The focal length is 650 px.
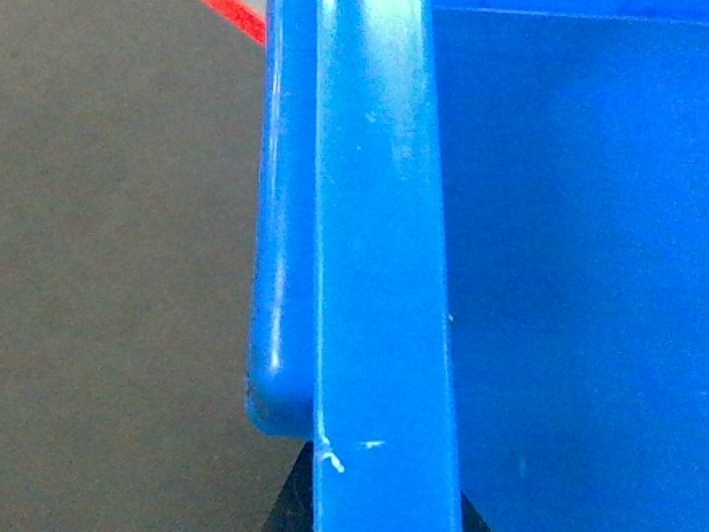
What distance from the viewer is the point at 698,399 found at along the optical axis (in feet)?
0.813

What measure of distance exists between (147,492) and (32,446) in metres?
0.068

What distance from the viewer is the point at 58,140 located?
49.8 centimetres

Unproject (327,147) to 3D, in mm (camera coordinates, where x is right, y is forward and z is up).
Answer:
(-3, 79, 14)

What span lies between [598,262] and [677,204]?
4.5 centimetres

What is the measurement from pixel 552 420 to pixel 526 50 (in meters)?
0.159

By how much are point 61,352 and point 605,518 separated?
0.306 meters

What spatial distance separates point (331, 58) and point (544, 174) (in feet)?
0.677

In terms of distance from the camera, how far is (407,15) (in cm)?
8.9

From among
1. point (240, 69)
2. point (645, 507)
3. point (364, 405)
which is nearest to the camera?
point (364, 405)

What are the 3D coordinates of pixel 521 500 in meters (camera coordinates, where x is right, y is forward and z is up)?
(0.058, 0.225, -0.082)

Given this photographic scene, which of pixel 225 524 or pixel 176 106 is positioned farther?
pixel 176 106

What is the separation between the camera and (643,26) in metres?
0.307

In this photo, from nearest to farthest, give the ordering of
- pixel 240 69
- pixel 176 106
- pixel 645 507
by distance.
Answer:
pixel 645 507, pixel 176 106, pixel 240 69

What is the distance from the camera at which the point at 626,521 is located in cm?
22.6

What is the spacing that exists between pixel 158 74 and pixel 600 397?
50.0cm

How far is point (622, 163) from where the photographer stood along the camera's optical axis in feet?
0.923

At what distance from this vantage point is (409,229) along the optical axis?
74 millimetres

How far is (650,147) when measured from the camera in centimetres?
28.6

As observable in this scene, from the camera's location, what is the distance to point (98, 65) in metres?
0.571

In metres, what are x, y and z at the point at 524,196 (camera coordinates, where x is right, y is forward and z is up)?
(0.068, 0.270, 0.027)

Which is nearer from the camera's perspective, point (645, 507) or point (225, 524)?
point (645, 507)

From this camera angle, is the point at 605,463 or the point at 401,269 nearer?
the point at 401,269
